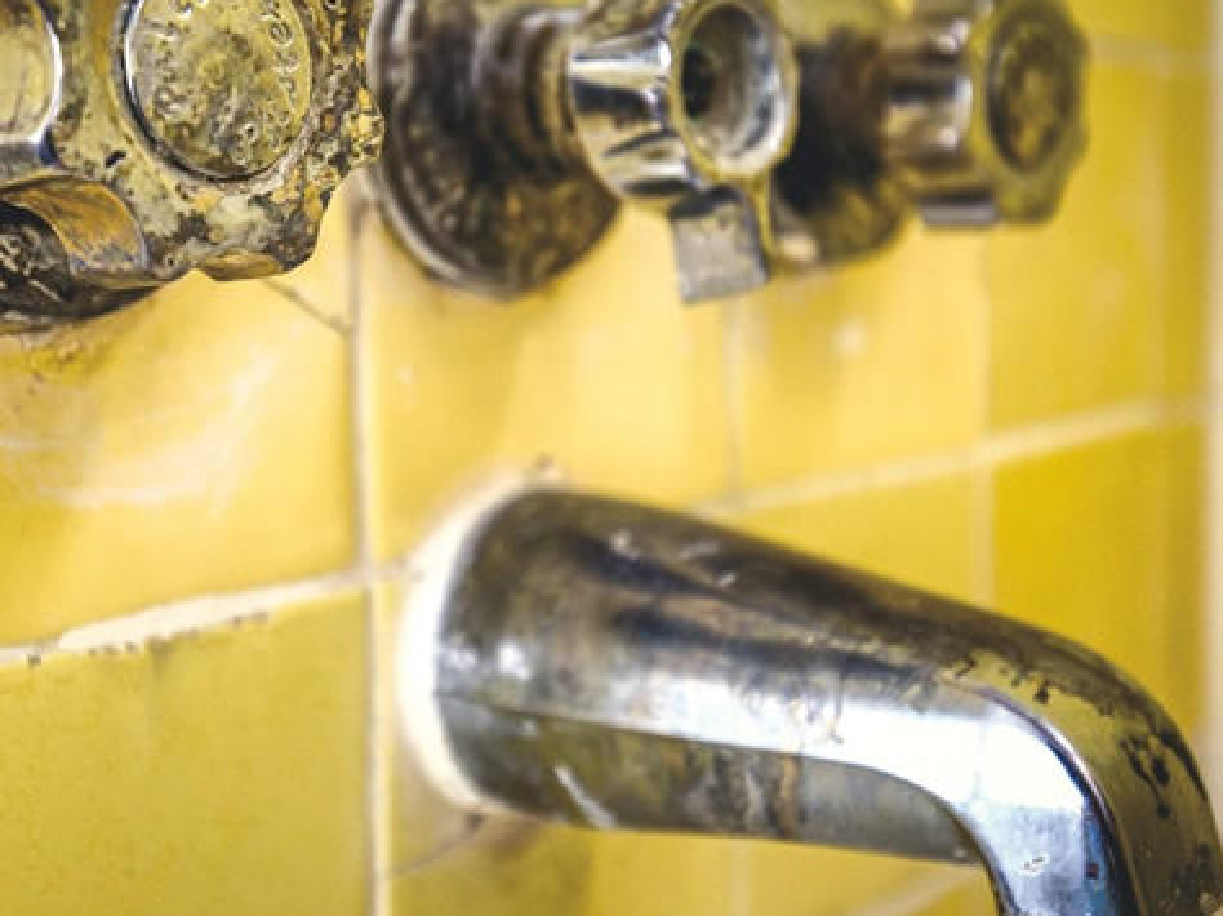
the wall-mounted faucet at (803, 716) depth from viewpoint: 38.2 cm.
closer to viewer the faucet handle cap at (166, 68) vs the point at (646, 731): The faucet handle cap at (166, 68).
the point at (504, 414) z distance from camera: 44.4 cm.
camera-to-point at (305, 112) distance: 34.4 cm.
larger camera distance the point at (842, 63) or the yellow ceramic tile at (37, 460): The point at (842, 63).
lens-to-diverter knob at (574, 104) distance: 40.0 cm.
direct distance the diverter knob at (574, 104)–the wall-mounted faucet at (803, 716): 10.2 cm.
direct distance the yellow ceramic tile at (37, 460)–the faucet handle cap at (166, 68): 7.4 cm.
